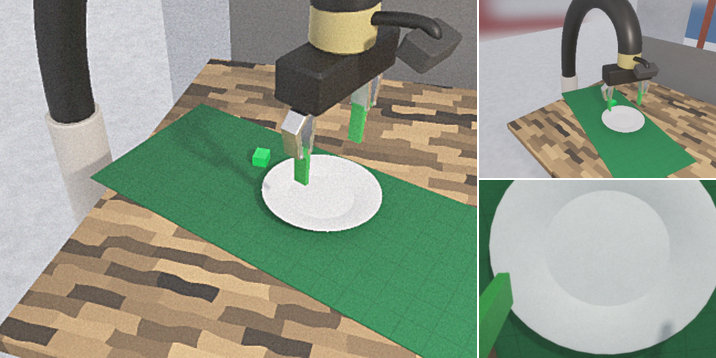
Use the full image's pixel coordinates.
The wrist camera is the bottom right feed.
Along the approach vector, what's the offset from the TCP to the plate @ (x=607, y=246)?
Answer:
2.7 in
